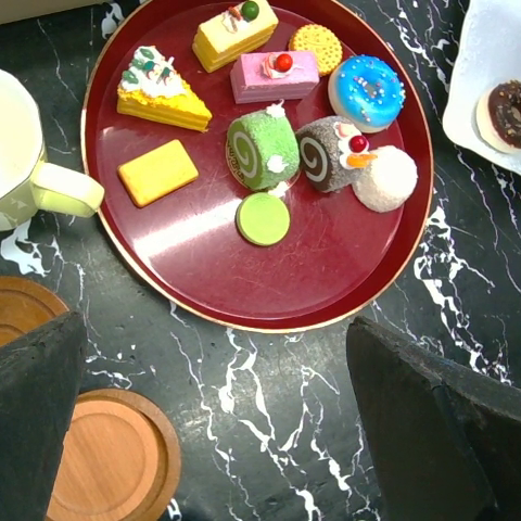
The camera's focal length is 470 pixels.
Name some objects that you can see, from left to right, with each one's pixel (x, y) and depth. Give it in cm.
- round wooden coaster: [121, 460]; 33.3 cm
- yellow cake slice: [150, 88]; 34.3 cm
- yellow rectangular biscuit: [167, 168]; 36.9 cm
- yellow cake slice: [244, 27]; 37.0 cm
- green cake roll: [262, 145]; 34.9 cm
- green macaron: [262, 218]; 38.6 cm
- pink cake: [288, 75]; 37.6 cm
- brown cake roll: [334, 153]; 36.4 cm
- red round tray: [337, 254]; 40.9 cm
- blue donut: [365, 90]; 39.9 cm

